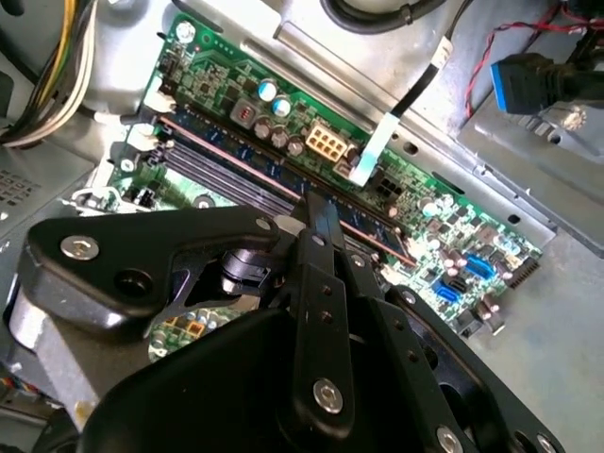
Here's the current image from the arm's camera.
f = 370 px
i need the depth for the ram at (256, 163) It's 6.6 inches away.
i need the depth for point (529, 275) It's 9.2 inches away.
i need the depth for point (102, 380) It's 2.4 inches away.
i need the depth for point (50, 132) It's 6.9 inches away.
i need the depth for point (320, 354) It's 2.8 inches away.
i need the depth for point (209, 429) It's 2.2 inches away.
